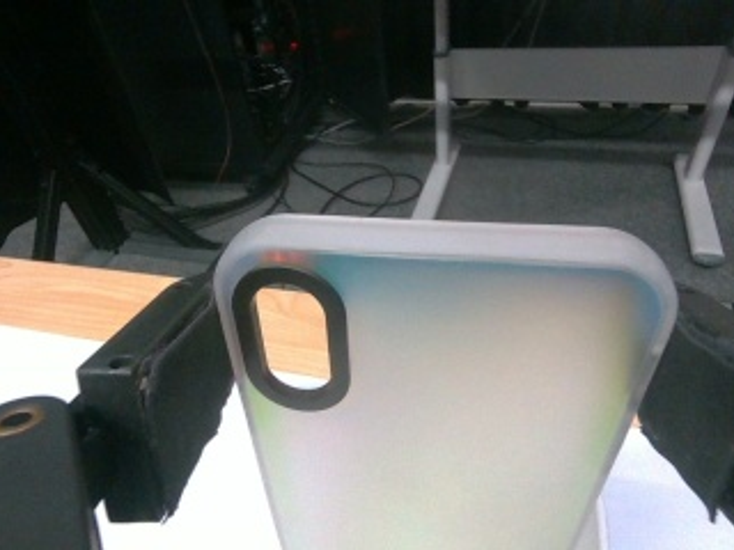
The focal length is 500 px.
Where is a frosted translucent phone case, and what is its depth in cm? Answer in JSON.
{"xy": [450, 390], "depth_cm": 8.0}
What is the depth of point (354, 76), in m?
1.688
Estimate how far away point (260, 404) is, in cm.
8.5
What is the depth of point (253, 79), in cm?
162.8
